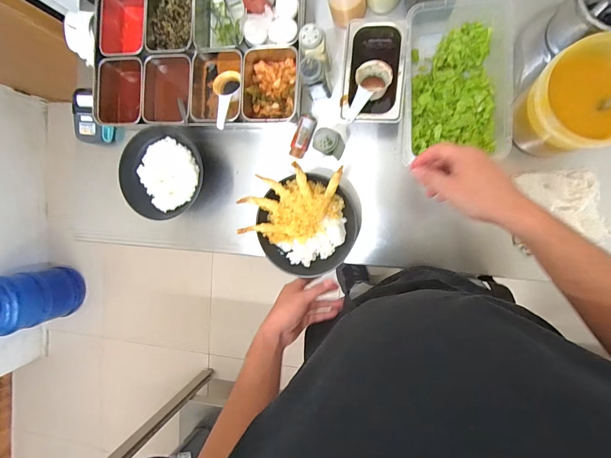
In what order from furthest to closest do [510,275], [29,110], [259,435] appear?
1. [29,110]
2. [510,275]
3. [259,435]

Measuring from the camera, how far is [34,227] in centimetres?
148.8

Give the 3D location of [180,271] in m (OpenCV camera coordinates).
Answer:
(-0.530, 0.181, 1.458)

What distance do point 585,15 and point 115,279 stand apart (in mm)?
1728

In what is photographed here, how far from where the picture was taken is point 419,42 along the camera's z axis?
629 millimetres

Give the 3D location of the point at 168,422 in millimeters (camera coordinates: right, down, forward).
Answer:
(-470, 665, 1177)

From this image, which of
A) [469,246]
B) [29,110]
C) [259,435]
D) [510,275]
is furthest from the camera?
[29,110]

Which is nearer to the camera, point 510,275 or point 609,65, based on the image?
point 609,65

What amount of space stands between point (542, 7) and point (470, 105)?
263 mm

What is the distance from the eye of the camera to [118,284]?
1556mm

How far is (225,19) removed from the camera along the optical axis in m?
0.659

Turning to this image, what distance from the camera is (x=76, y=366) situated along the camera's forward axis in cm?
161.8

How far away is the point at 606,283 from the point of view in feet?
1.042

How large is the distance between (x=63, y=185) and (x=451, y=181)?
1.756 metres

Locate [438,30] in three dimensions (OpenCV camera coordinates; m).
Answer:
(0.245, -0.365, 0.631)

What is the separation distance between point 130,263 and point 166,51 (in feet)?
3.469

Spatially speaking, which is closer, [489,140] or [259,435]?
[259,435]

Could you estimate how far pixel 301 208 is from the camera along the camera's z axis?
613mm

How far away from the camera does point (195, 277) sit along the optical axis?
1.497 meters

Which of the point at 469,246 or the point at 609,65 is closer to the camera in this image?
the point at 609,65

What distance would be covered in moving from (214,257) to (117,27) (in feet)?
3.246

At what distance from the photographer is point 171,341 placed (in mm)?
1514

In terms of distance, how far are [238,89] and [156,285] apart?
1.074 meters
